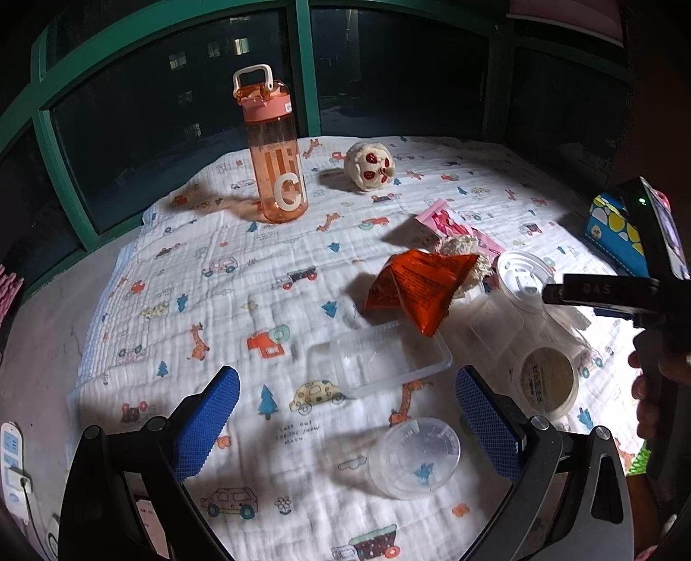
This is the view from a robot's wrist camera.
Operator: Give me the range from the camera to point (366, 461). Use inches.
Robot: 6.6in
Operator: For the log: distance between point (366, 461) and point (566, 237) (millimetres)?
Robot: 468mm
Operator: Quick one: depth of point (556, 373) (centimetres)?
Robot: 16.2cm
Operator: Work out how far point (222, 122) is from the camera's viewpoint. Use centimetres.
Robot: 43.6cm
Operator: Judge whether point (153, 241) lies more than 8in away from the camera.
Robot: yep
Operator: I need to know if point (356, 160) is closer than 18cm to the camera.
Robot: nope
